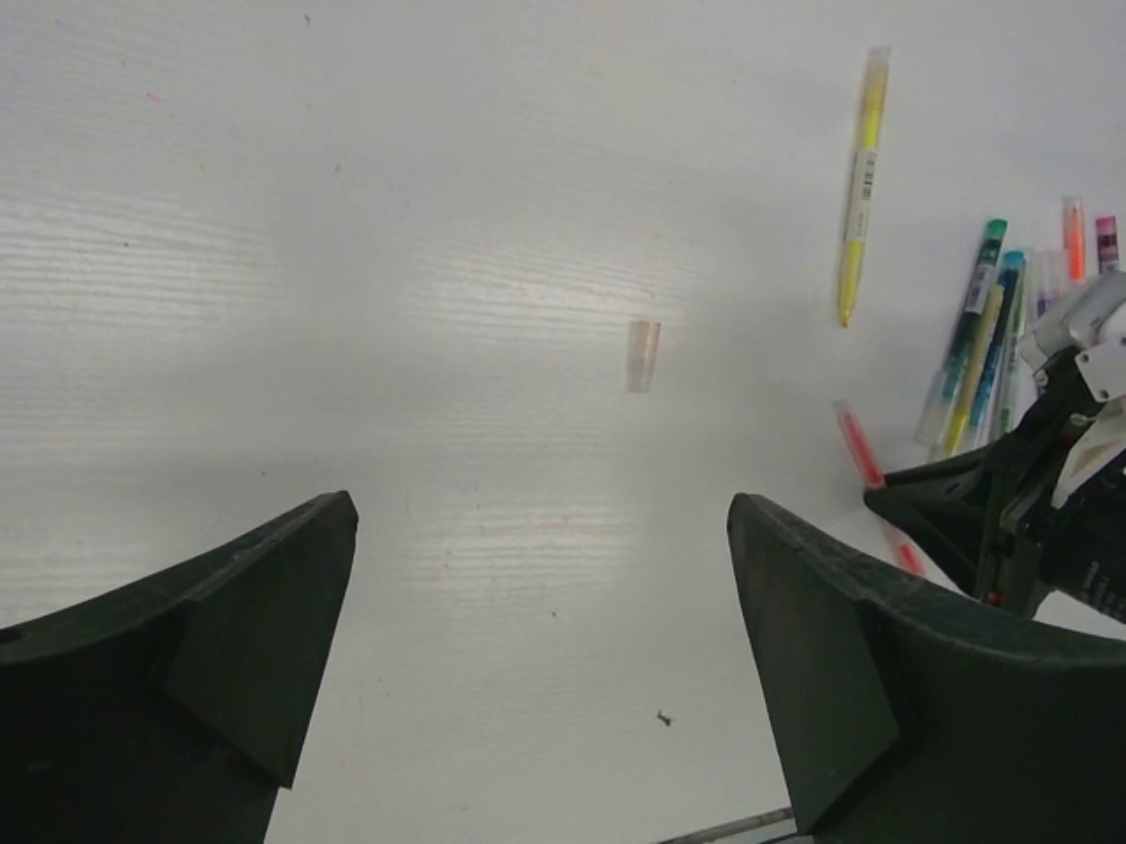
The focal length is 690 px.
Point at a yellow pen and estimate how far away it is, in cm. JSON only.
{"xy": [877, 57], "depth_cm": 35.6}
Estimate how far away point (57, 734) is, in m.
0.064
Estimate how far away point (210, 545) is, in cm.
25.4
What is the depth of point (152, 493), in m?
0.244
